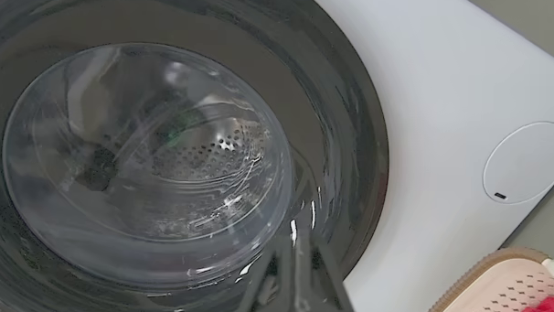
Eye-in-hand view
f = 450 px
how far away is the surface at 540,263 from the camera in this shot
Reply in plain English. The surface at 540,263 sits about 403mm away.
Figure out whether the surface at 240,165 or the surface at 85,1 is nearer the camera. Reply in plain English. Closer: the surface at 85,1
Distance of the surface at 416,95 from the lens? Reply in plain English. I'd estimate 503mm.
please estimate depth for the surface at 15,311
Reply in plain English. That's 528mm.
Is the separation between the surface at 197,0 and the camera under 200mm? no
